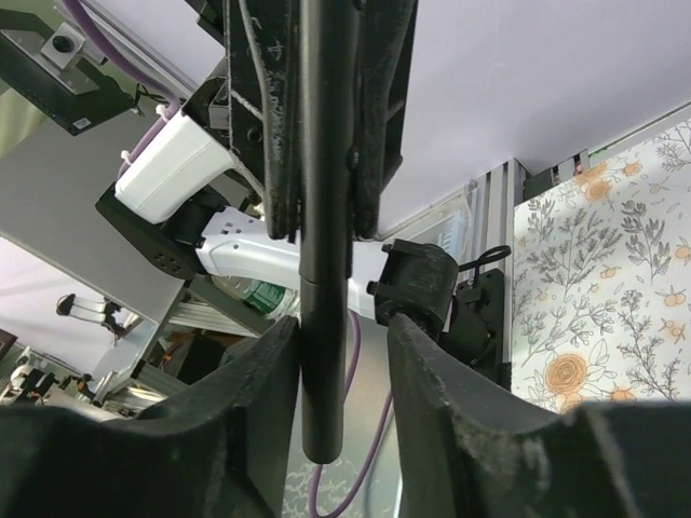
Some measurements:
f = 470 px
estimated depth of the spot at pixel [103, 282] = 2073mm
depth reading for the spot at pixel [381, 334] = 668mm
farther from lens, the spot at pixel [19, 299] or the spot at pixel [186, 171] = the spot at pixel [19, 299]
depth reading for the spot at pixel [387, 148] = 182mm
distance from camera to the spot at pixel [431, 480] = 65mm
d(the spot at pixel [381, 334], the spot at pixel [431, 480]) = 609mm
